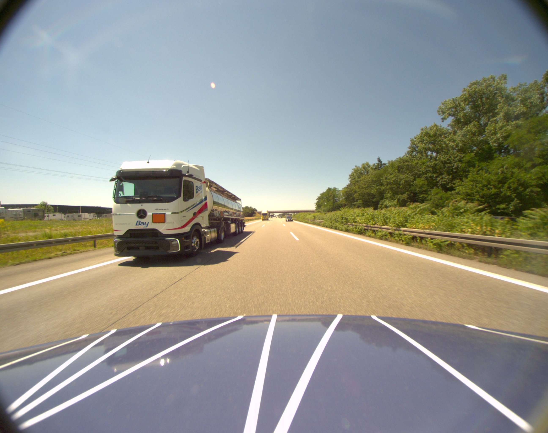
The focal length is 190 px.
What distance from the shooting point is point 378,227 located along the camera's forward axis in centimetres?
1236

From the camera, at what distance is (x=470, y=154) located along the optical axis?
34.8m

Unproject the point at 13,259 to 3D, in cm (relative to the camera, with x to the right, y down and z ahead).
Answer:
(-1246, 194, 918)

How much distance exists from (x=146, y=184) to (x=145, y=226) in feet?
9.03

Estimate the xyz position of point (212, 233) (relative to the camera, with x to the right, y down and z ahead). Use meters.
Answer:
(-3.27, 0.76, 10.02)

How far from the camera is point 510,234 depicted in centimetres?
572

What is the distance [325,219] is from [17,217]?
59462 millimetres

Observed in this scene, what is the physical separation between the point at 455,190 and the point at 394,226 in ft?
130

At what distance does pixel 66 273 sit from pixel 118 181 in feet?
11.0

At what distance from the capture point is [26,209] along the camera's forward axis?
41235 millimetres

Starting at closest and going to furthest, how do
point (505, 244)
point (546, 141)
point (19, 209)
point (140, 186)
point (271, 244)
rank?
point (505, 244) → point (140, 186) → point (271, 244) → point (546, 141) → point (19, 209)

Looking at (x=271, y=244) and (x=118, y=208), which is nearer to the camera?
(x=118, y=208)

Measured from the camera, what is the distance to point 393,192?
47.0m

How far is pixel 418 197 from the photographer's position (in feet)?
139

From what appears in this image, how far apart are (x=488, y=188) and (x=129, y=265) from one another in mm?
41647

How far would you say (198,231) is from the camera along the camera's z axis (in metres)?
7.98

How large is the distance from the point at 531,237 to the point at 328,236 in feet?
30.0

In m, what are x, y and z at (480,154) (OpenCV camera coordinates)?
(44.81, -13.95, 42.00)

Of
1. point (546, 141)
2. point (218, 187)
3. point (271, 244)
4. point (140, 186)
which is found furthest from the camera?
point (546, 141)

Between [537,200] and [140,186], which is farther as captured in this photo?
[537,200]

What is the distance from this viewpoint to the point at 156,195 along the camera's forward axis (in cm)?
839

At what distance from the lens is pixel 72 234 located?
43.4ft

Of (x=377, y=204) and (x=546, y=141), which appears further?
(x=377, y=204)
